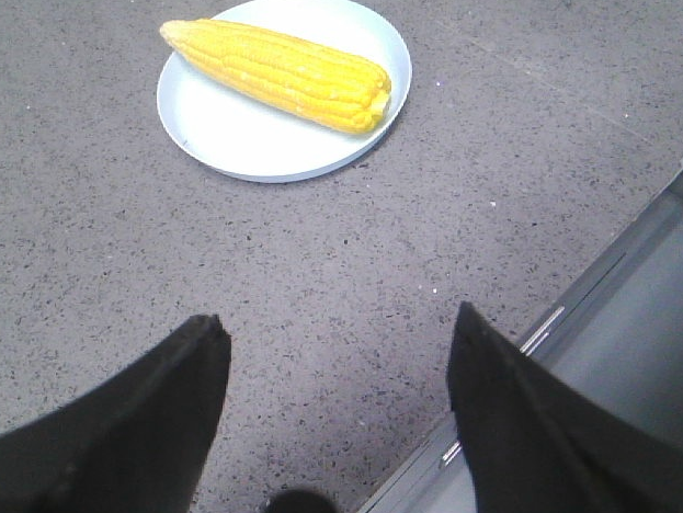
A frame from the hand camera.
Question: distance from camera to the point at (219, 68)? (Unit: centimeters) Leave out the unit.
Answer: 37.2

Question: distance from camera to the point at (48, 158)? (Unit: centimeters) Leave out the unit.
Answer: 38.8

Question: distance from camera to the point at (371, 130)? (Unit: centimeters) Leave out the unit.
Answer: 36.5

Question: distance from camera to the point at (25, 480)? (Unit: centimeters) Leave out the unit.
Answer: 6.2

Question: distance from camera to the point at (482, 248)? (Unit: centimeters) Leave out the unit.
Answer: 32.2

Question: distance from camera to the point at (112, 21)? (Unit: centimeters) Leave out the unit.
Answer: 46.4

